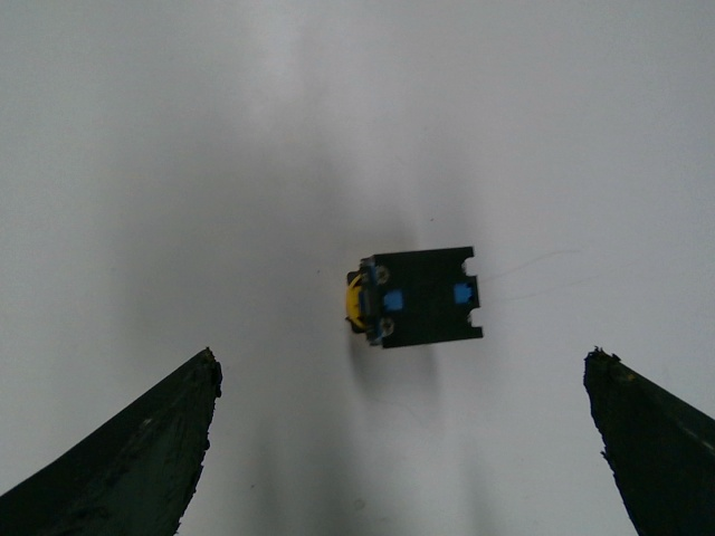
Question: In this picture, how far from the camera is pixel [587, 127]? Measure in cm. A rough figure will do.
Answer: Around 24 centimetres.

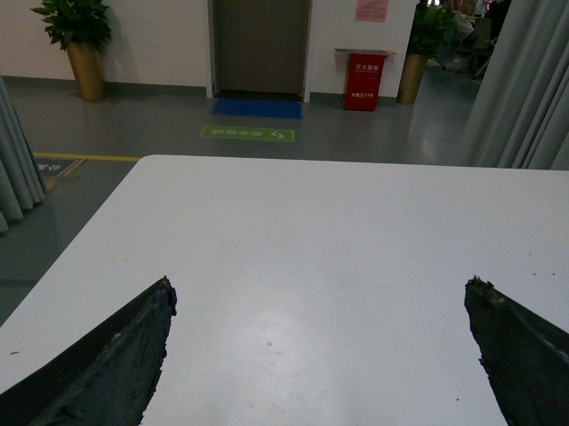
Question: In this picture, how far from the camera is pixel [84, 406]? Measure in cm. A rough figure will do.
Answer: Around 6 centimetres.

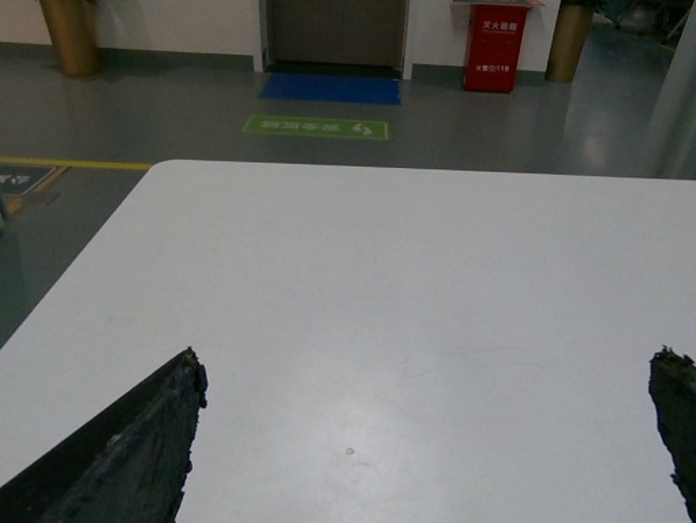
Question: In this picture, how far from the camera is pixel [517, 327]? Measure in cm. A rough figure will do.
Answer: Around 44 centimetres.

